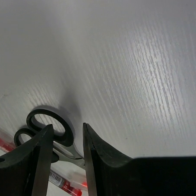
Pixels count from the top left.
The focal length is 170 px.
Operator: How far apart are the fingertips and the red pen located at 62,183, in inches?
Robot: 3.0 in.
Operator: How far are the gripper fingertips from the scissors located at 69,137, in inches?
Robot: 0.8 in.
